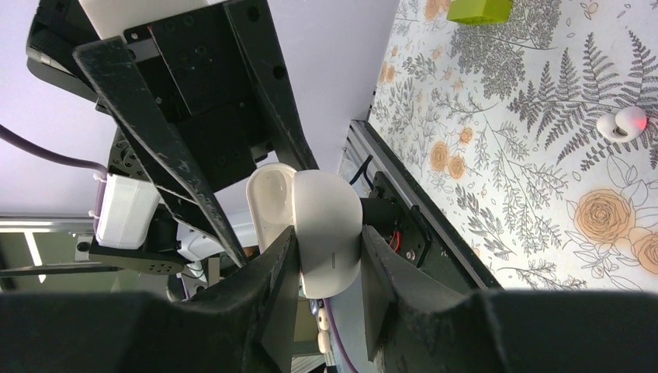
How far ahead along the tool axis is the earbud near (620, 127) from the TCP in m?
0.102

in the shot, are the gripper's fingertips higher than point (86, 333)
yes

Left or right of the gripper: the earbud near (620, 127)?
right

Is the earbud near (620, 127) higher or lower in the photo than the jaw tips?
higher

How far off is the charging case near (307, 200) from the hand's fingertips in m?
0.033

